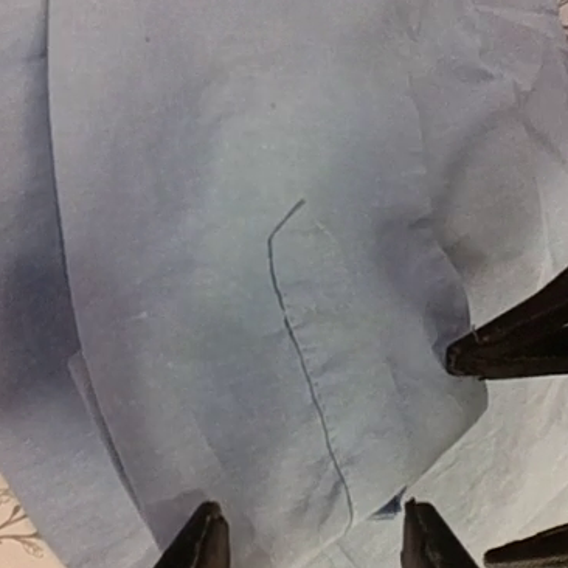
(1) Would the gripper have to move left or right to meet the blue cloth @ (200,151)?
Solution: left
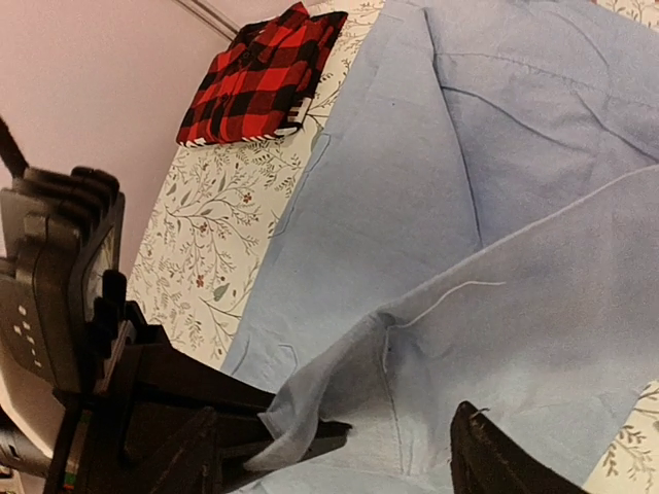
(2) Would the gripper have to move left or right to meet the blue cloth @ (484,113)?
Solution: right
